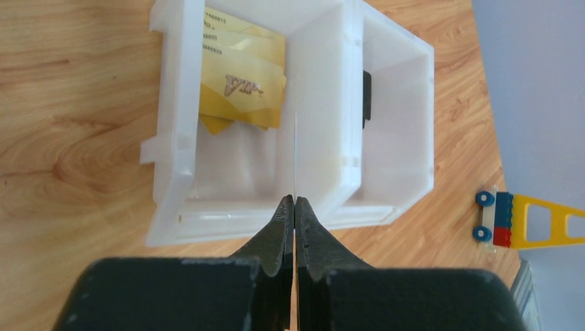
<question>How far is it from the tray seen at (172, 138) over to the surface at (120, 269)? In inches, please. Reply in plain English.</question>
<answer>A straight line from the tray seen at (172, 138) to the surface at (120, 269) would be 4.5 inches long.</answer>
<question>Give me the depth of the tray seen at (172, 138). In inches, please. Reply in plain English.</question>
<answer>The tray seen at (172, 138) sits 5.5 inches from the camera.</answer>
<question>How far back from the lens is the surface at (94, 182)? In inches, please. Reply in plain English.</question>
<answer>The estimated depth of the surface at (94, 182) from the camera is 7.2 inches.</answer>
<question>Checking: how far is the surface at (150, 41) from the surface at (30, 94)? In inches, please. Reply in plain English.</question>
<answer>The straight-line distance between the surface at (150, 41) and the surface at (30, 94) is 3.1 inches.</answer>
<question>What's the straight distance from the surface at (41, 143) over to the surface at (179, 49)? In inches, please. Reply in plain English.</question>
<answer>The actual distance between the surface at (41, 143) and the surface at (179, 49) is close to 4.0 inches.</answer>
